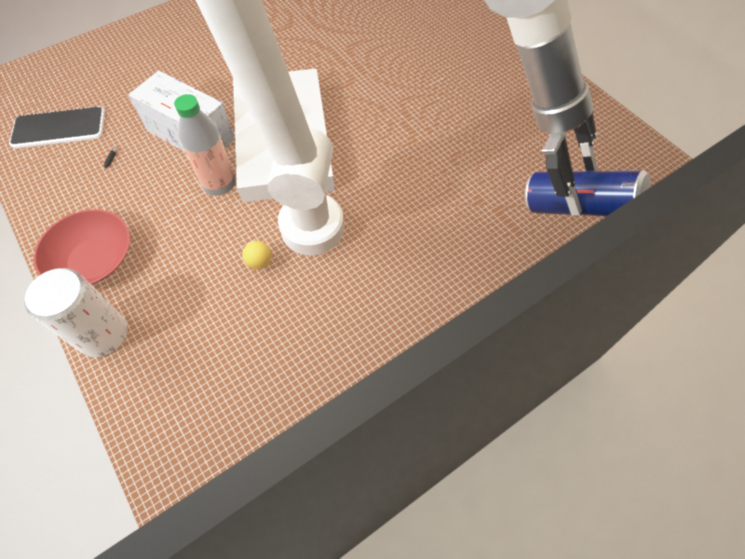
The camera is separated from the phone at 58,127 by 85.5 cm.
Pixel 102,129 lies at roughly 86.1 cm from the camera.
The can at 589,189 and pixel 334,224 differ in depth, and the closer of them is the can at 589,189.
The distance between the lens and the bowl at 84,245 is 74.7 cm.
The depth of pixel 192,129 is 68.4 cm.
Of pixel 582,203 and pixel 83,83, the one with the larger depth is pixel 83,83.
